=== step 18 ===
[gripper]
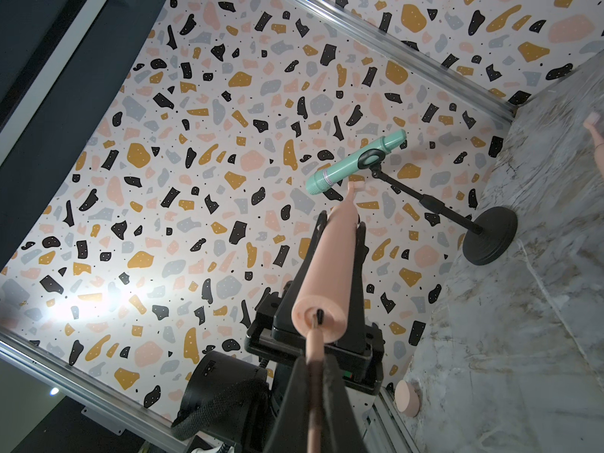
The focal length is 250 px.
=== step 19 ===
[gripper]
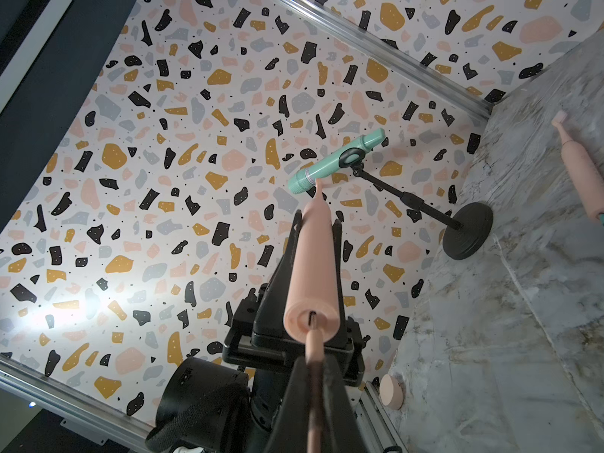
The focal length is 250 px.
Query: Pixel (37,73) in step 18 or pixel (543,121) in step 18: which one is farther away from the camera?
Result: pixel (37,73) in step 18
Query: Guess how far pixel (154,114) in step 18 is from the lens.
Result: 68.6cm
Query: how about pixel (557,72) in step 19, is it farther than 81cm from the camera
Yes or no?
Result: no
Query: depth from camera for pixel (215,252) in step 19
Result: 64.0cm
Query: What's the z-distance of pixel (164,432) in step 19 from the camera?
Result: 20.9cm
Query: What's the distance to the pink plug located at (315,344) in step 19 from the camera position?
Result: 9.5cm
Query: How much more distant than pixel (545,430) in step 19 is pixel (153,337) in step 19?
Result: 37.8cm
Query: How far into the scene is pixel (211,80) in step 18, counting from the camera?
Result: 68.4cm
